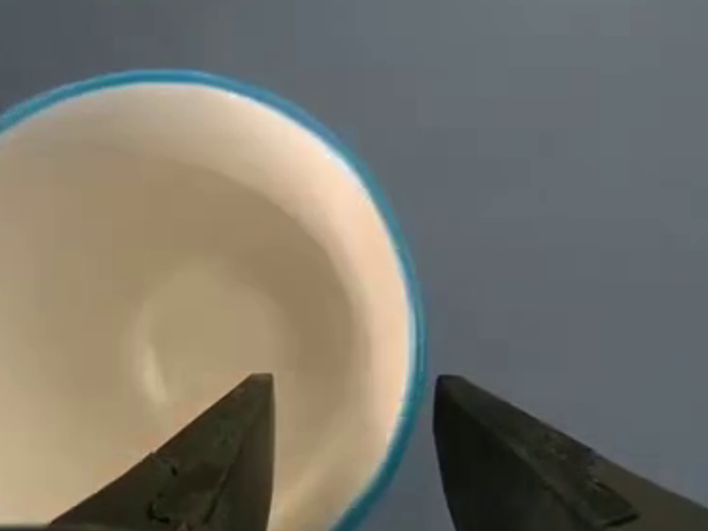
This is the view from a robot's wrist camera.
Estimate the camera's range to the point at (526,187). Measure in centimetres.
19 centimetres
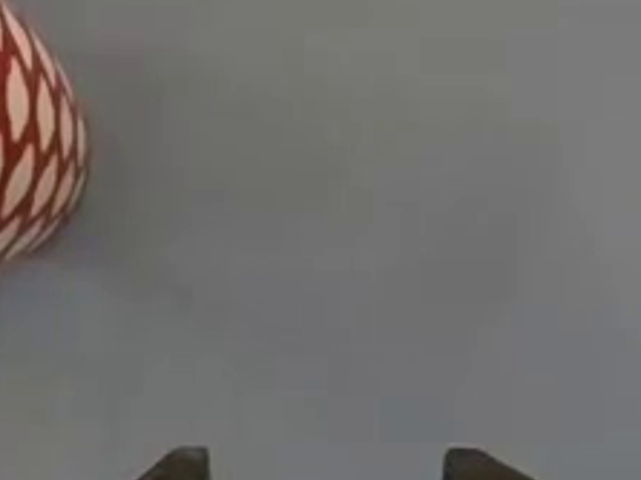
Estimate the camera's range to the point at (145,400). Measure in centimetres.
24 centimetres
